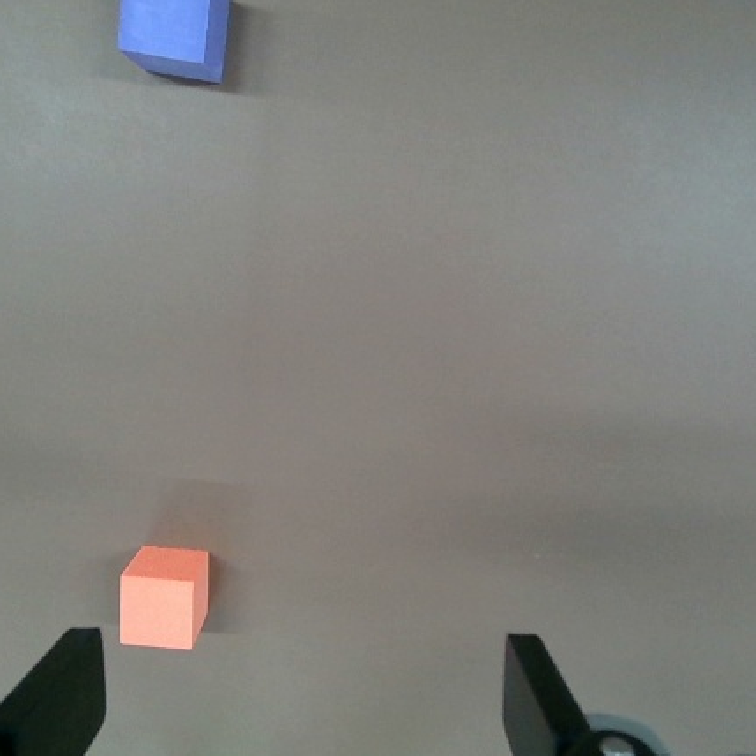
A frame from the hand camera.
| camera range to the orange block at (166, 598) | 55.9 cm. |
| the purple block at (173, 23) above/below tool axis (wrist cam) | 27.7 cm up. |
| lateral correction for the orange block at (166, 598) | Left. |
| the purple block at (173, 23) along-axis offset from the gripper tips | 33.0 cm. |
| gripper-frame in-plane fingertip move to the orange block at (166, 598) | 14.1 cm left; 15.0 cm down. |
